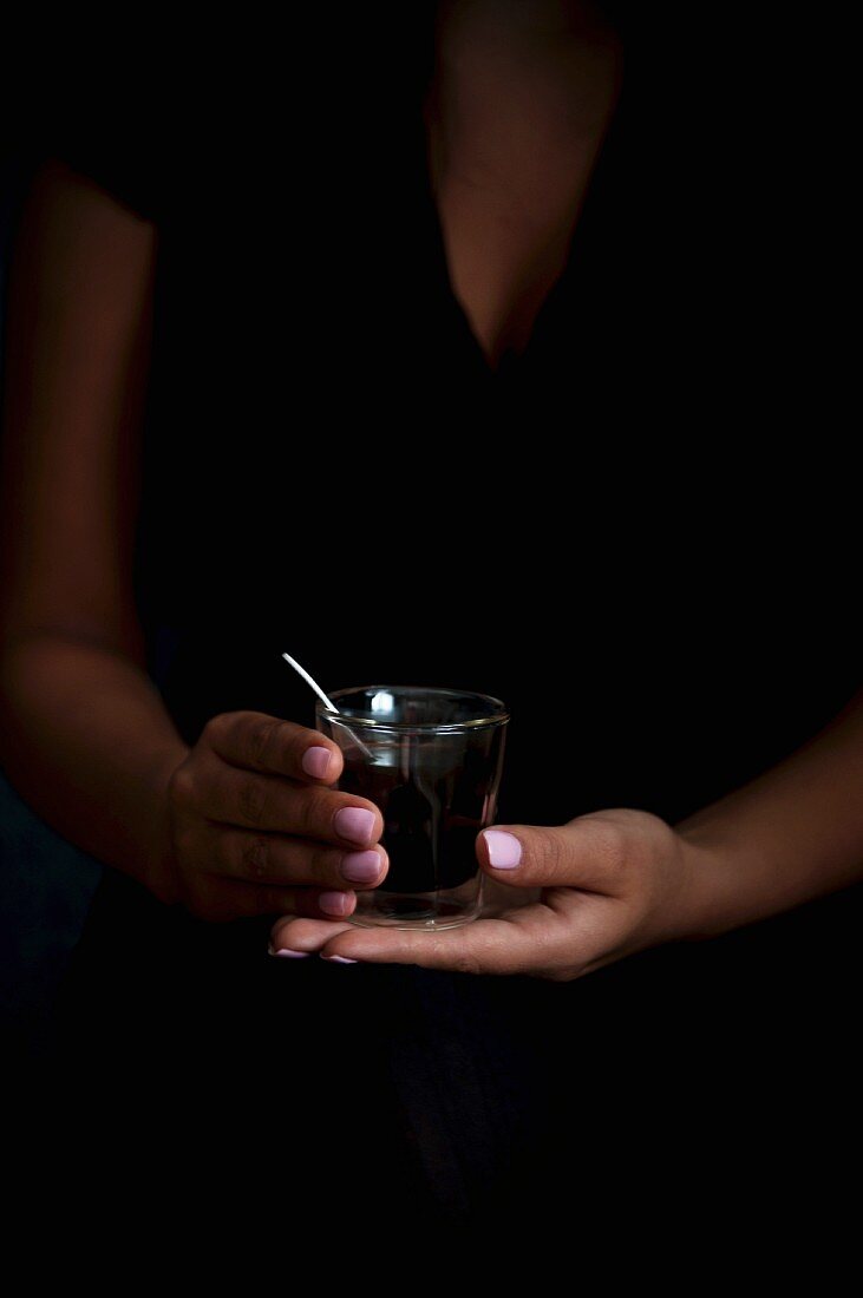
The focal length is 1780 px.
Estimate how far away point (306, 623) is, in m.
0.896
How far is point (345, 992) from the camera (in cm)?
67.3
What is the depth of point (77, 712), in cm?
80.6
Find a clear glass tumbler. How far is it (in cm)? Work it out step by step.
Position in the image: (420, 794)
Endpoints: (410, 686), (436, 926)
Apparent size = sqrt((436 - 410)**2 + (926 - 686)**2) = 241 px
Real size ~ 9.0 cm
Depth = focal length * real size / apparent size = 1780 * 9.0 / 241 = 66.5 cm
